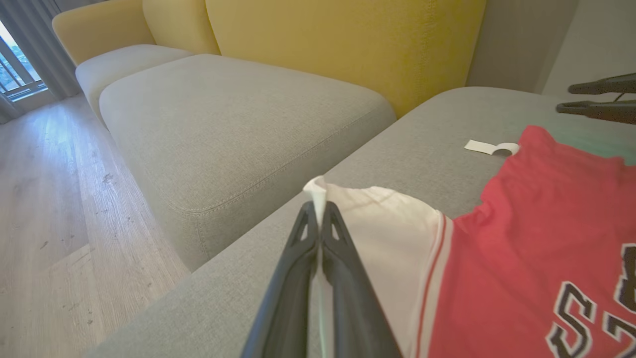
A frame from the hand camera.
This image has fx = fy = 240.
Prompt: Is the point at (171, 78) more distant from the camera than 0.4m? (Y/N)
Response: Y

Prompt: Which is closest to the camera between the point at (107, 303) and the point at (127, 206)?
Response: Closer: the point at (107, 303)

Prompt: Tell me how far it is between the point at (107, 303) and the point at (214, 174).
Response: I get 0.568m.

